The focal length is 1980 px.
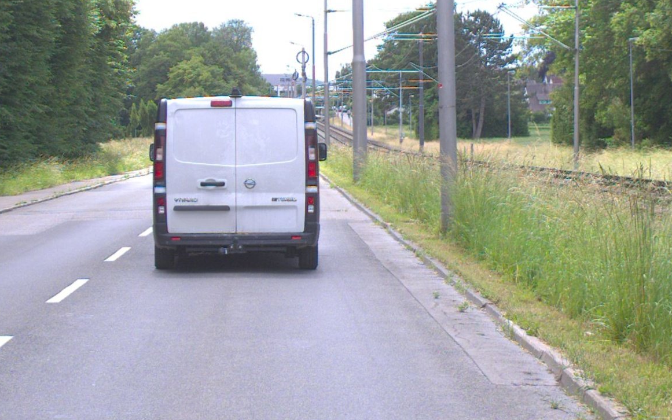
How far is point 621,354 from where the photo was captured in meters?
12.9

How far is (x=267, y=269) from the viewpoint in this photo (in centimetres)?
2202

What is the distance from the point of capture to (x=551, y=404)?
1150 cm

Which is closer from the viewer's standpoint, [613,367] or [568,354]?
[613,367]

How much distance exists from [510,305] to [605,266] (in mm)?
1696

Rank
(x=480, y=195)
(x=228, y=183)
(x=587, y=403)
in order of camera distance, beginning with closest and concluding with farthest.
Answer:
(x=587, y=403) → (x=228, y=183) → (x=480, y=195)

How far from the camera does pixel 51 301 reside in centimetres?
1782

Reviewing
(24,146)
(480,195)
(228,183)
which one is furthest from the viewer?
(24,146)

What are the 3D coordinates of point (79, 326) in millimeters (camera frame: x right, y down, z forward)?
(-1994, 902, 15385)

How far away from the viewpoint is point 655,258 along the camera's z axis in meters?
13.0

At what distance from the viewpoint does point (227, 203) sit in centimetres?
2091

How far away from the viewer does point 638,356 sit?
1292 centimetres

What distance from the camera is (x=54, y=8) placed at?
73.9m

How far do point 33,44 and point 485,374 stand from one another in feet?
198

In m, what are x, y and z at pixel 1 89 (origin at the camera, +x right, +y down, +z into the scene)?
(-11.36, -4.07, 66.99)

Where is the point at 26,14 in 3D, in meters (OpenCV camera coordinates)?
(-10.36, -6.51, 66.10)

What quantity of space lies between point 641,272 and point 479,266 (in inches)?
315

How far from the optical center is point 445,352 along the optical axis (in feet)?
46.4

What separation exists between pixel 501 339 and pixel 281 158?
6460 mm

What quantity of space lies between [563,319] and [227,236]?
6151 millimetres

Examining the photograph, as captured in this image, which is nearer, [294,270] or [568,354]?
[568,354]

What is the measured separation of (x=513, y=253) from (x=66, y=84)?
60112mm

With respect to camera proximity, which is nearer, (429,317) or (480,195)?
(429,317)
